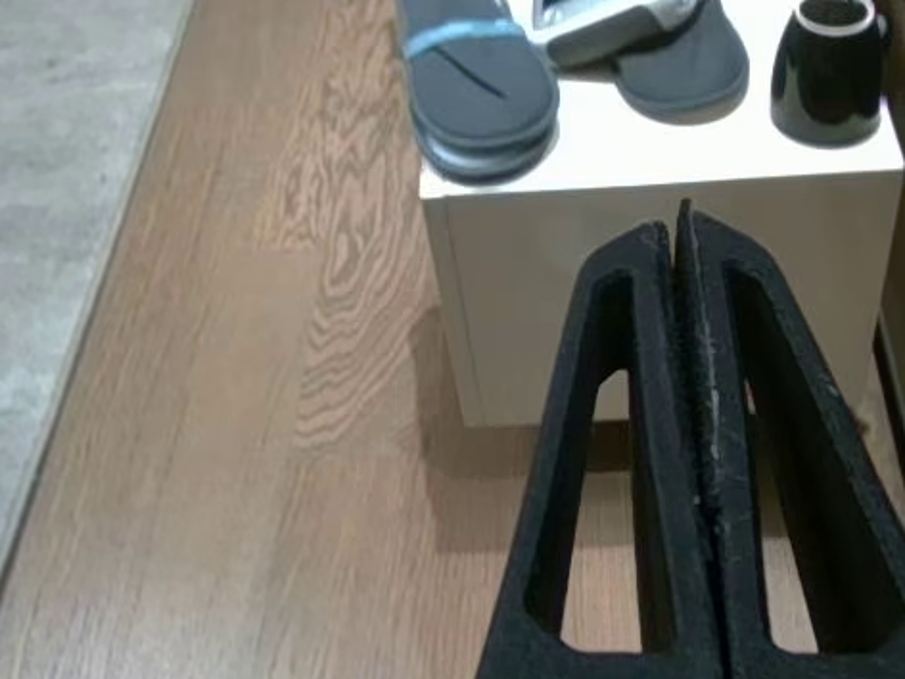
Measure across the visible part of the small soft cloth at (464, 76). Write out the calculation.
Physical span ≈ 11.3 cm
Edge pixels: (406, 86), (543, 63)
Span in the image = √((543 − 406)² + (86 − 63)²) = 139 px
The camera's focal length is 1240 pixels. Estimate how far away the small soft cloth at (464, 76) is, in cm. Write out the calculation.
Depth = focal length × physical span / span in the image = 1240 × 11.3 / 139 = 100.8 cm
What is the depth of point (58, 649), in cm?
116.4
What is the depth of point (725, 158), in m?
0.98
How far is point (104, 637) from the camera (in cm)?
117.1
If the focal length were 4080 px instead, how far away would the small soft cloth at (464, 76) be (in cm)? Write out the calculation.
Depth = focal length × physical span / span in the image = 4080 × 11.3 / 139 = 331.7 cm
